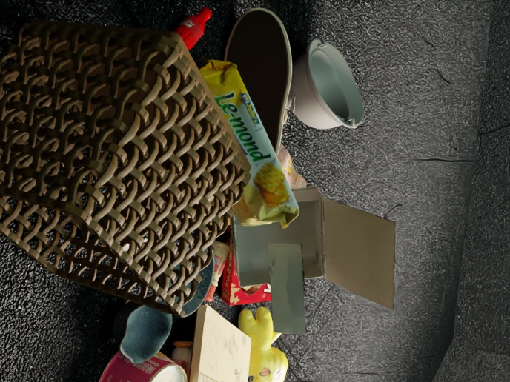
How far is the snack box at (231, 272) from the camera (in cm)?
132.8
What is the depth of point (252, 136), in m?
0.918
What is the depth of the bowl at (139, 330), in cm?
106.2
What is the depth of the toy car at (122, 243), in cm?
100.3
